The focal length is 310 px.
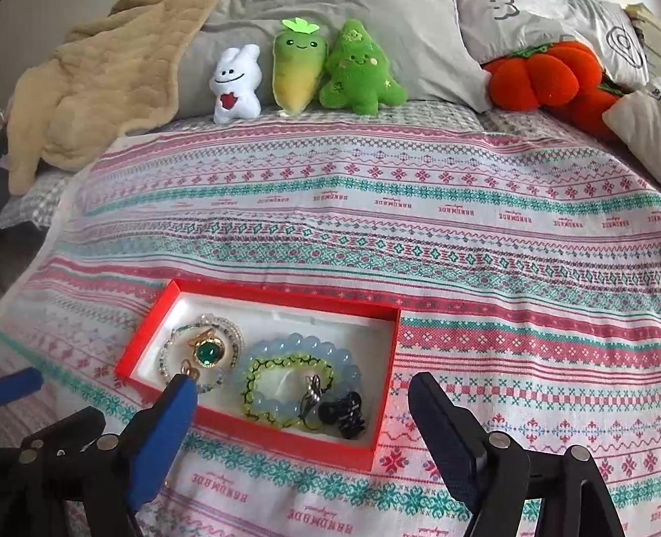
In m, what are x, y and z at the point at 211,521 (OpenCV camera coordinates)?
(-0.072, 0.159, 0.139)

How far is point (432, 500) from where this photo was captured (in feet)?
0.467

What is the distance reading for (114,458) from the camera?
5.4cm

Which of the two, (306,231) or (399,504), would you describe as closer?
(399,504)

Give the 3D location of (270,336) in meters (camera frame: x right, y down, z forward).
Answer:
(-0.040, 0.045, 0.204)

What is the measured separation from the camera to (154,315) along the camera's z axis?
0.208m

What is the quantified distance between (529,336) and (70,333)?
1.391 ft

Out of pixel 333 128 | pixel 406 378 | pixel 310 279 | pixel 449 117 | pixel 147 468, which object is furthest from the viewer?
pixel 449 117

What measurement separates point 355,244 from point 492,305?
13.6 cm

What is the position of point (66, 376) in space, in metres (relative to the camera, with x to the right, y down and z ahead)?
(-0.243, 0.095, 0.202)

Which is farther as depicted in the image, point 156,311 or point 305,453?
point 156,311

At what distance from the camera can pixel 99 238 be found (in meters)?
0.364

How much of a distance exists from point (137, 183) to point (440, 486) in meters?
0.568

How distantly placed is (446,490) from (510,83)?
0.733 meters

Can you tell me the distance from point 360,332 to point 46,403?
307 millimetres

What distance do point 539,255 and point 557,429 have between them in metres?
0.179

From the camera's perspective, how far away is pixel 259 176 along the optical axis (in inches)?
15.67

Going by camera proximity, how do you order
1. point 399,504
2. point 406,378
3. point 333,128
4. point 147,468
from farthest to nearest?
1. point 333,128
2. point 406,378
3. point 399,504
4. point 147,468

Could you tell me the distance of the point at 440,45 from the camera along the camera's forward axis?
532 millimetres

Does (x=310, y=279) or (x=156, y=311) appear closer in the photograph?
(x=156, y=311)

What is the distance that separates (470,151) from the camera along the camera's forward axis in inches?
14.11

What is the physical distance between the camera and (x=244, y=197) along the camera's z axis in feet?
1.258

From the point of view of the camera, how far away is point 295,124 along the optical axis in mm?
451
